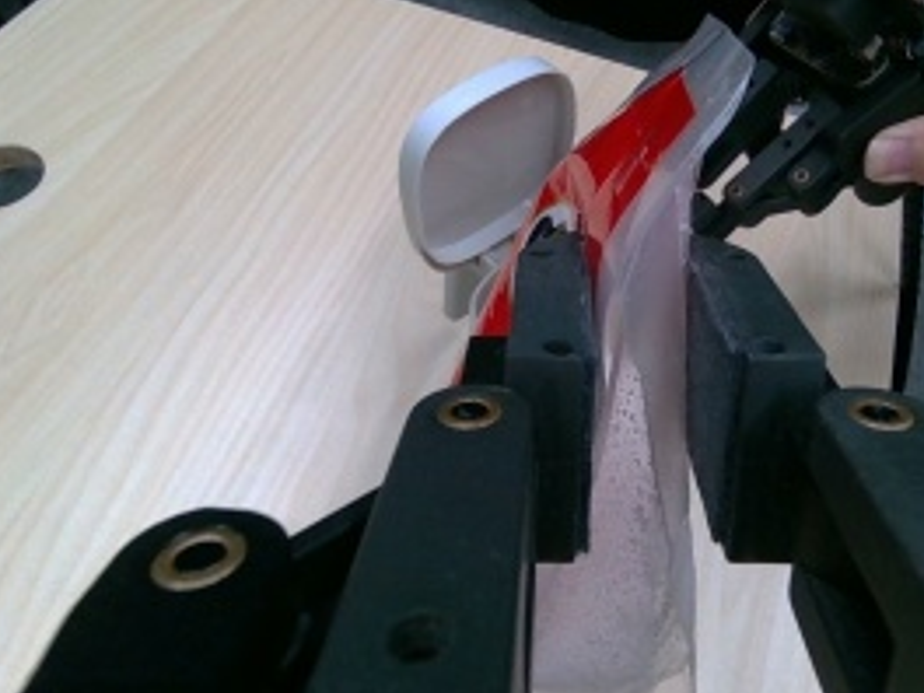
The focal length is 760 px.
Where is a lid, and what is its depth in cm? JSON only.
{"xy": [491, 134], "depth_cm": 27.2}
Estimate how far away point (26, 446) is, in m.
0.346
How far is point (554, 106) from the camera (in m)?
0.285
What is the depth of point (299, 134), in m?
0.469
